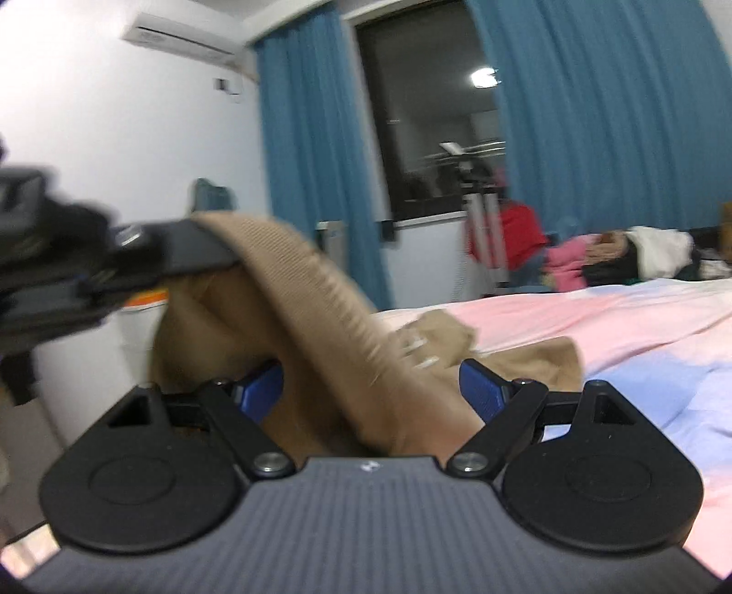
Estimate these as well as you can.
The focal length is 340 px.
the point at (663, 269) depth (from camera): 904 mm
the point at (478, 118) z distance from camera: 1707 mm
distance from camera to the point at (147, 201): 1319 mm
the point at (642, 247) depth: 1004 mm
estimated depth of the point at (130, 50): 1104 mm
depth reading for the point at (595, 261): 1163 mm
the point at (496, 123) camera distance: 1665 mm
